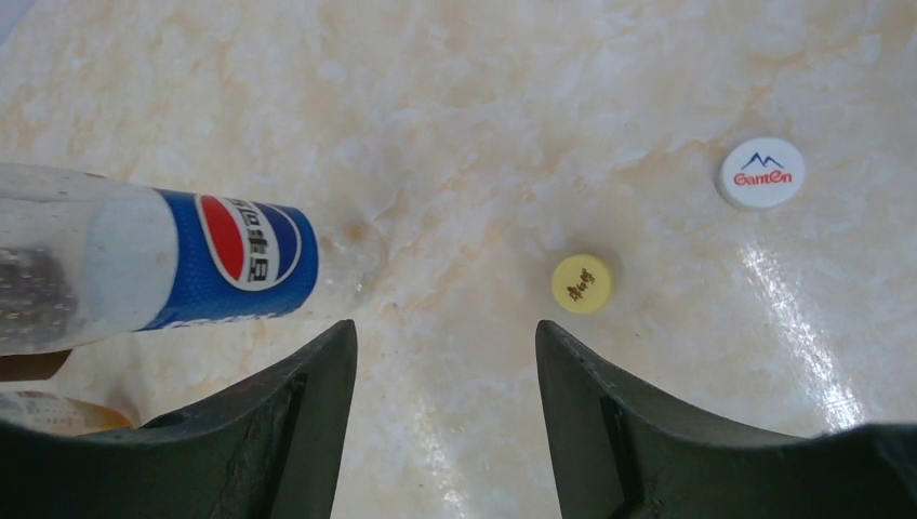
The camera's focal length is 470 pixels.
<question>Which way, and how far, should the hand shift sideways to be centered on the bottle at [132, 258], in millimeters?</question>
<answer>left: 103 mm</answer>
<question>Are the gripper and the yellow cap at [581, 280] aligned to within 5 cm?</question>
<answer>no</answer>
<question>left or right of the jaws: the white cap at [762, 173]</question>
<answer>right</answer>
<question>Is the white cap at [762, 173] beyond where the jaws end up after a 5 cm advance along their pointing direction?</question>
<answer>yes</answer>
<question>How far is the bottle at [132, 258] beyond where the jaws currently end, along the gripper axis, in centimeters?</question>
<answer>1.9 cm</answer>
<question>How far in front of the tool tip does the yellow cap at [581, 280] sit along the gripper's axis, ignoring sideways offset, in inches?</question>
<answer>2.5 in</answer>
